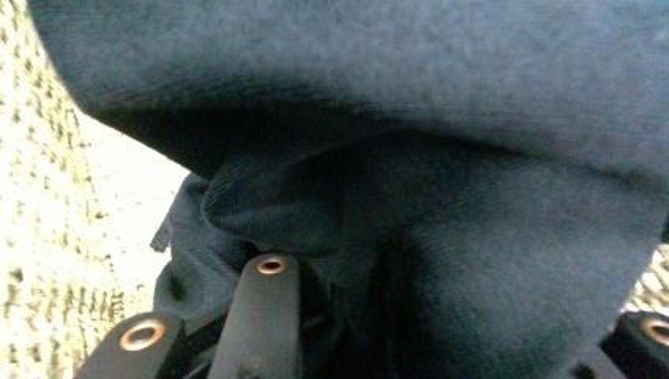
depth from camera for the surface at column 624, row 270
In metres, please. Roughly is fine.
0.05 metres
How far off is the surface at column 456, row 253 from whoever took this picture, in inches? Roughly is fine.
2 inches
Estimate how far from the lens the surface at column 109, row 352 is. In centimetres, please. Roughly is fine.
6 centimetres
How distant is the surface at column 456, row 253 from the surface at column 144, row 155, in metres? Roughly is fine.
0.21 metres
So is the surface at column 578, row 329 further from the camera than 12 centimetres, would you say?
no
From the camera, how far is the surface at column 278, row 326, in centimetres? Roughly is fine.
6 centimetres
